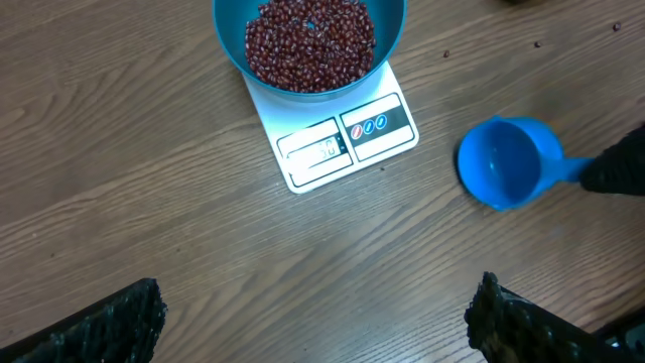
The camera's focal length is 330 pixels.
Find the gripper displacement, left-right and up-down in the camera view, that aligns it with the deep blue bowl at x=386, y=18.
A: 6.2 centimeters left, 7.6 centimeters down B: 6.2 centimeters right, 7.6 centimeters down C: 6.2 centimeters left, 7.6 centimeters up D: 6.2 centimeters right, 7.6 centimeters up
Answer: D
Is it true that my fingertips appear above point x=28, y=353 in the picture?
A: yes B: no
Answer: A
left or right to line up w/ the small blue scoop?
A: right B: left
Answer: A
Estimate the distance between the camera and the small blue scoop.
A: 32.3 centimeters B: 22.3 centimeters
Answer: A
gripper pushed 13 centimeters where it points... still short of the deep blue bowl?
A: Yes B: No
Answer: A
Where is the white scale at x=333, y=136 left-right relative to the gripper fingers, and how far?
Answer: 1.0 centimeters right
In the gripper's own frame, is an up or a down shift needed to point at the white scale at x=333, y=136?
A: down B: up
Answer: A
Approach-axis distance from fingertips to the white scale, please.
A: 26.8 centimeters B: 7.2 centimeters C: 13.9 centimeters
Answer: A
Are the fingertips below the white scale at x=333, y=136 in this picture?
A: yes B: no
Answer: A
